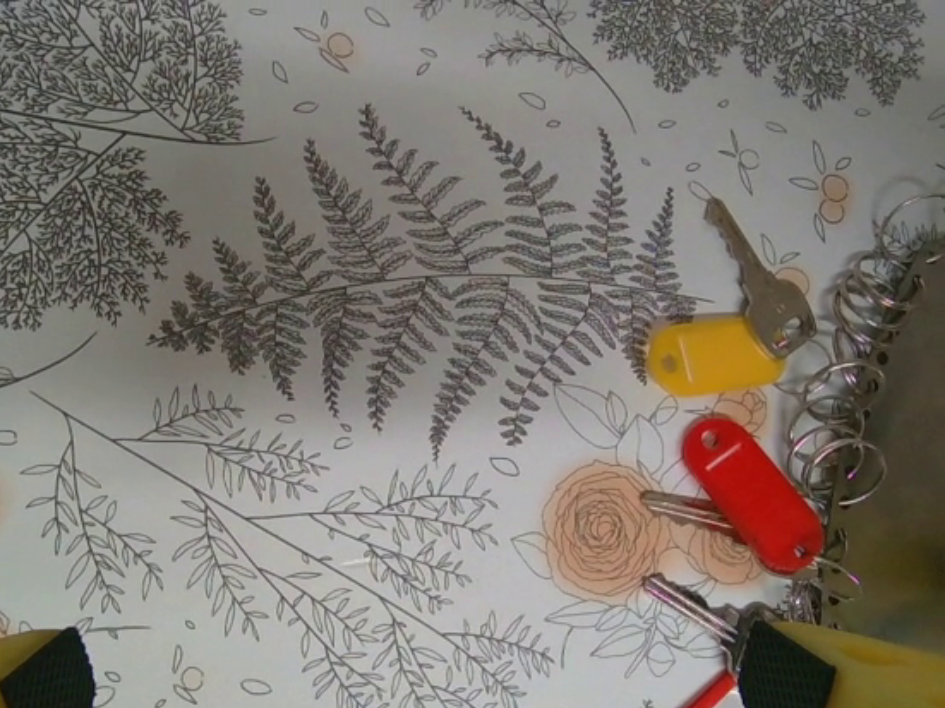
Trimming the image upward from its lower edge, which of the solid red-headed key at (752, 491) or the yellow-headed key at (714, 355) is the first to be trimmed off?
[a] the yellow-headed key
[b] the solid red-headed key
[b]

If this photo were placed immediately to the left of another photo, would the solid red-headed key at (752, 491) be closer to the join than to this photo's outer edge?
[a] no
[b] yes
[b]

